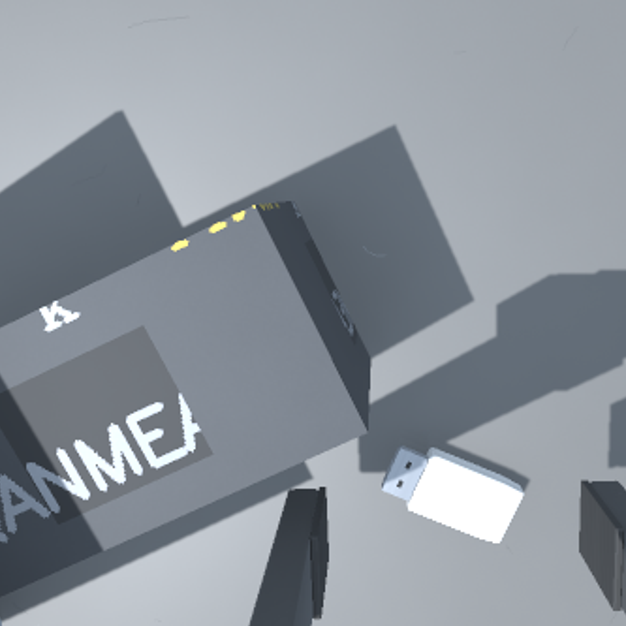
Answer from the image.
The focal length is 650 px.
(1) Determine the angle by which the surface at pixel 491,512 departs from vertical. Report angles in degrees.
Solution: 89
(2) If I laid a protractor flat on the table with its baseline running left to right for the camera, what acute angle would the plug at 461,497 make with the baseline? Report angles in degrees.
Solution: 22
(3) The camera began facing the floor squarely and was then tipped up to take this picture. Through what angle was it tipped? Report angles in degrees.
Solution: 12
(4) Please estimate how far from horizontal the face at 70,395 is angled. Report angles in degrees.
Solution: 0
